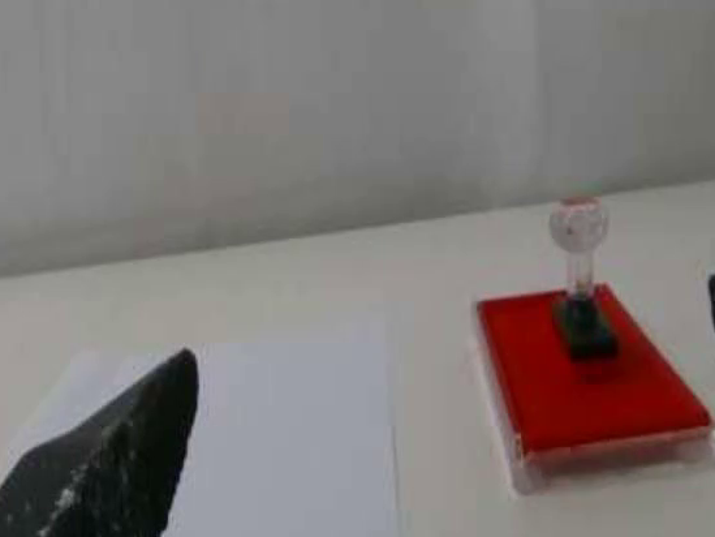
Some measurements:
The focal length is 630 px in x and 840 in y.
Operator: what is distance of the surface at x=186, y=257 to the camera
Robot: 57.6 centimetres
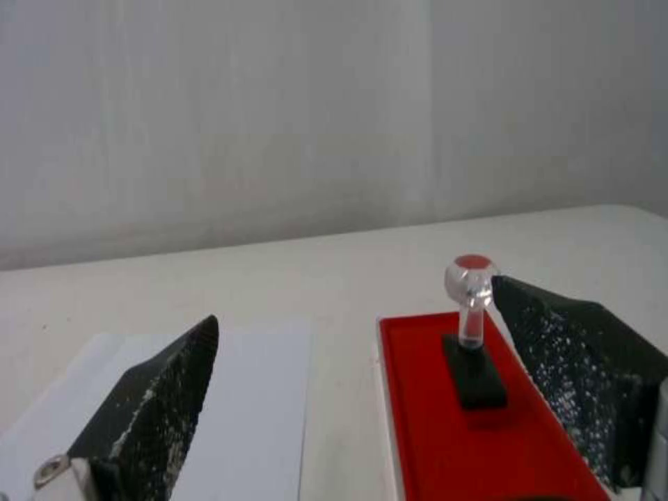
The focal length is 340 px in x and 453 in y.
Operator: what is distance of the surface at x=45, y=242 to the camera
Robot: 49.6 centimetres
